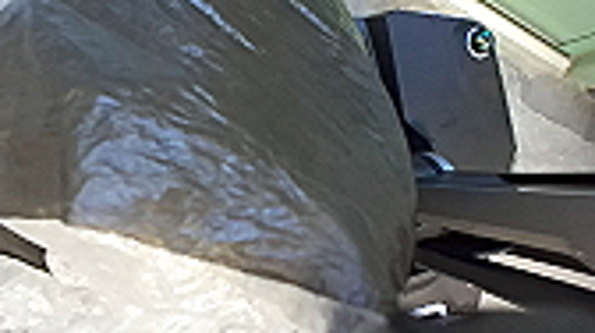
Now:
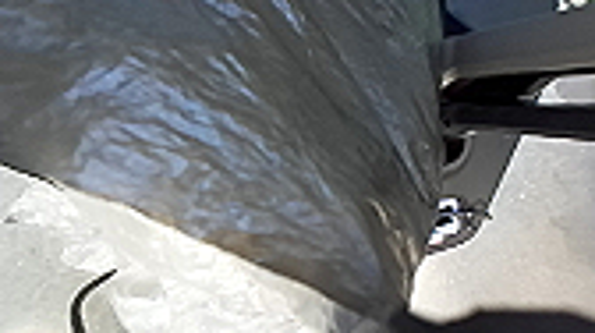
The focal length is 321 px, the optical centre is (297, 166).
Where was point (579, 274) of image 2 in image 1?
out of view
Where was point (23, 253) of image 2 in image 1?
out of view
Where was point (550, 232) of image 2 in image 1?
hidden
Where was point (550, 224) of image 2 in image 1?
hidden
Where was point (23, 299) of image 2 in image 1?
out of view
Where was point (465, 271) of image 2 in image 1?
out of view
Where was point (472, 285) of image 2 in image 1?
out of view
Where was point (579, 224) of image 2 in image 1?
hidden
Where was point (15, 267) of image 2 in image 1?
out of view
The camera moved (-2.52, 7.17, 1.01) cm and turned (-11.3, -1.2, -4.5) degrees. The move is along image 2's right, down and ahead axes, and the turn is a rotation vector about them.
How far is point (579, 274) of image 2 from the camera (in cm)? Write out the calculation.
Match in image 1: out of view, so can't triangulate
Depth ≈ 123.1 cm
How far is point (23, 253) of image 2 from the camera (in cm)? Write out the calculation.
Match in image 1: out of view, so can't triangulate
Depth ≈ 61.0 cm
